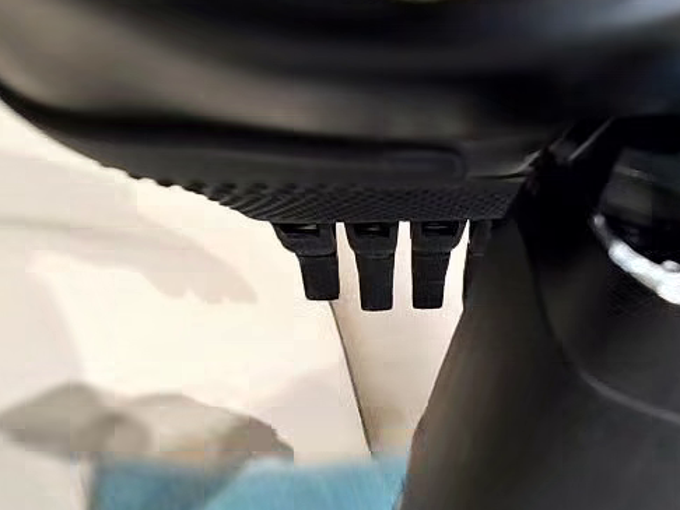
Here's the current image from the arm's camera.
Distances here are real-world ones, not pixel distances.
The point at (463, 368) and the point at (314, 116) sit about 4.7 centimeters from each other.
A string stretched from the point at (494, 239) to the point at (514, 352) would measure 1.8 centimeters.
The straight-line distance between the point at (52, 292) and the point at (370, 34) is 24.9 centimeters.
The point at (463, 368) appears at a camera distance of 7.0 centimeters.
The picture puts the point at (514, 352) at a depth of 5.7 centimeters.
